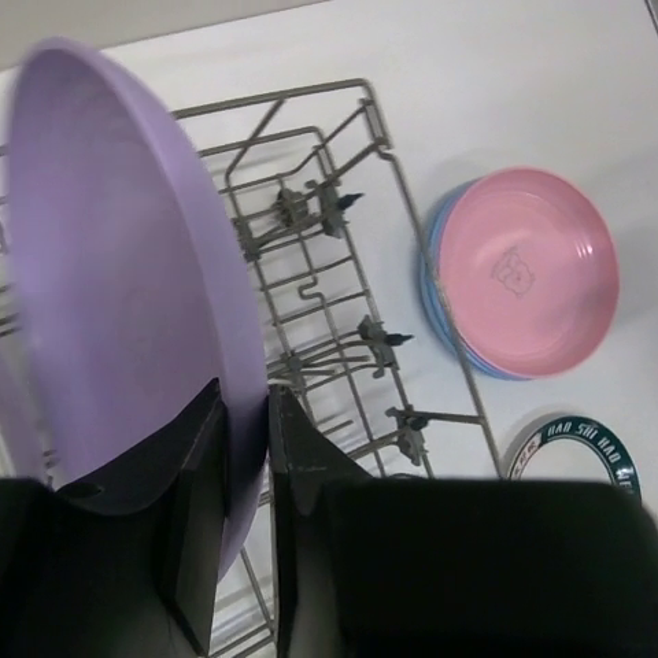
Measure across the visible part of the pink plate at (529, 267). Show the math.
Real span ≈ 19.9 cm
Edge pixels: (495, 173), (566, 369)
Span in pixels = √((566 - 495)² + (369 - 173)²) = 208 px
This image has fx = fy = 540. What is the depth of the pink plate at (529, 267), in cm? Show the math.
Distance = focal length · real span / span in pixels = 540 · 19.9 / 208 = 51.7 cm
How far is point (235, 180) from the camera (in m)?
0.469
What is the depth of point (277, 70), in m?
0.491
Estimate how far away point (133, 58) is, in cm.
44.8
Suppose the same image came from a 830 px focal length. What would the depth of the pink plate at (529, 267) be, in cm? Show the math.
Distance = focal length · real span / span in pixels = 830 · 19.9 / 208 = 79.4 cm
